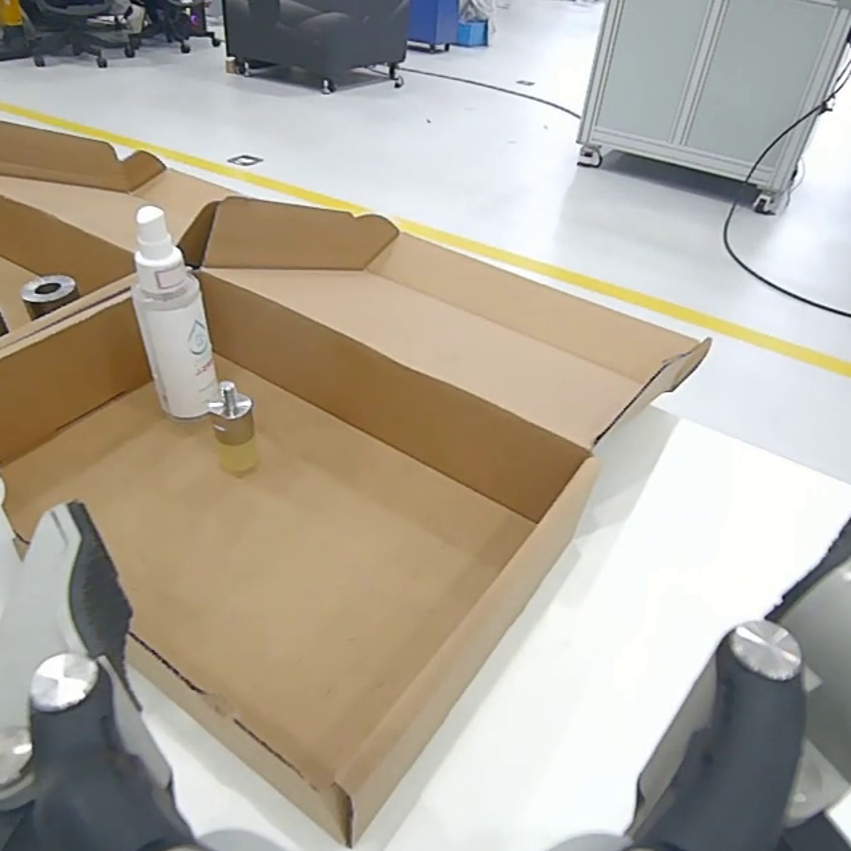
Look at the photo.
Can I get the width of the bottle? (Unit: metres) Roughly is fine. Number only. 0.04
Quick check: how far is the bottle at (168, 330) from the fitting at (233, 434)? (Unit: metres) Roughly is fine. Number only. 0.08
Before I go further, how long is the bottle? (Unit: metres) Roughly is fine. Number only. 0.14
